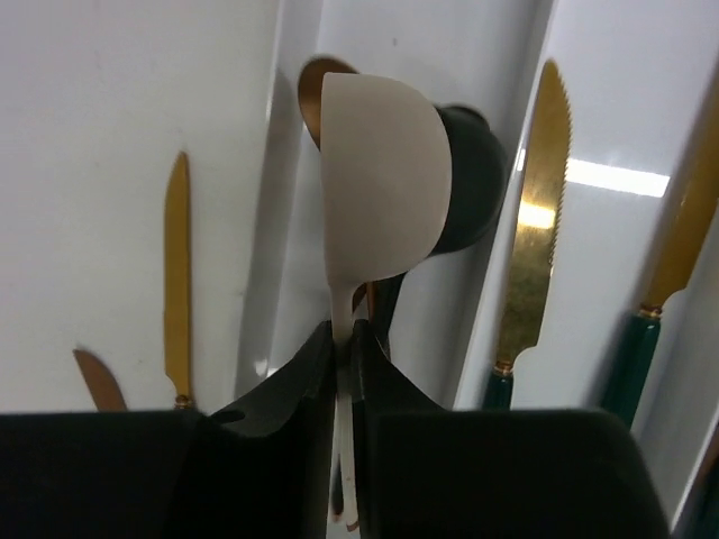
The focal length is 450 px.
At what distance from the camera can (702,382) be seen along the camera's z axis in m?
0.15

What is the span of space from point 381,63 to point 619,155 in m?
0.09

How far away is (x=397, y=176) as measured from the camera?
4.01 inches

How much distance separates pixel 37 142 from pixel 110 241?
0.06m

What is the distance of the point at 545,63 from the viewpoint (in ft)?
0.51

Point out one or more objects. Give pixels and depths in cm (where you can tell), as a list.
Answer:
- black spoon (478, 181): 12.8 cm
- copper spoon (317, 82)

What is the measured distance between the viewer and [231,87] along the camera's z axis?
0.18 m

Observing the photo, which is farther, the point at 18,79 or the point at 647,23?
the point at 18,79

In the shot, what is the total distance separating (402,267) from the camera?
11.2 centimetres

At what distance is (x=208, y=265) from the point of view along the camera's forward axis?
19.5 centimetres

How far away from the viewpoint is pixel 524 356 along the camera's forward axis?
176mm

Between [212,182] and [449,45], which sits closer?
[449,45]

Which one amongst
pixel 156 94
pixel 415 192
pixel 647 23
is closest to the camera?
pixel 415 192

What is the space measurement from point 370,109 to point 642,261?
0.403 ft

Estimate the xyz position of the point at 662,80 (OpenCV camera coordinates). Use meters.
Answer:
(0.103, -0.066, 0.150)

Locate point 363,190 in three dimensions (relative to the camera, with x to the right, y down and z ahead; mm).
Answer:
(0, -19, 102)

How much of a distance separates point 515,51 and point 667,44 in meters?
0.05

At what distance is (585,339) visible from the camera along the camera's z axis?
171mm
